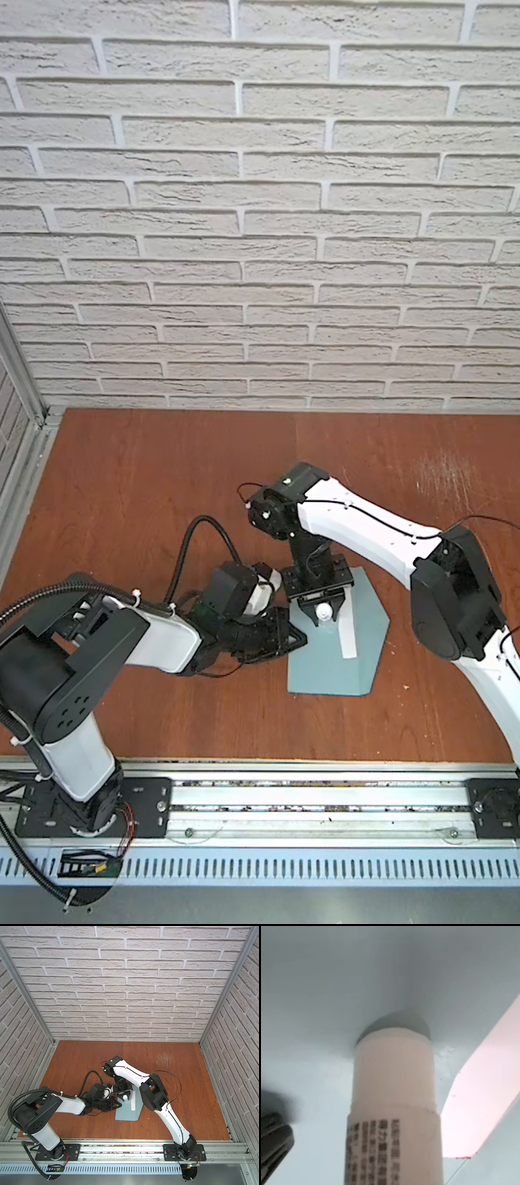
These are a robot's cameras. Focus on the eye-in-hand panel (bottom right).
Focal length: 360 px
The distance separating the point at [416, 978] and the white glue stick at [394, 1136] is roughly 3.8 centimetres.
The actual distance between the point at [393, 932] and the point at [462, 1086] is close to 6.7 centimetres.
The point at [320, 1015] lies at a distance from the point at [359, 1148] of about 3.5 centimetres.
Relative to the camera, the point at [359, 1148] sits at a depth of 9.1 centimetres.
Of the point at [416, 978] and the point at [462, 1086], the one farther from the camera is the point at [462, 1086].
The white glue stick at [394, 1136] is at a depth of 9.0 centimetres.
The distance of the point at [415, 926] from the point at [475, 1051] is about 5.0 centimetres.
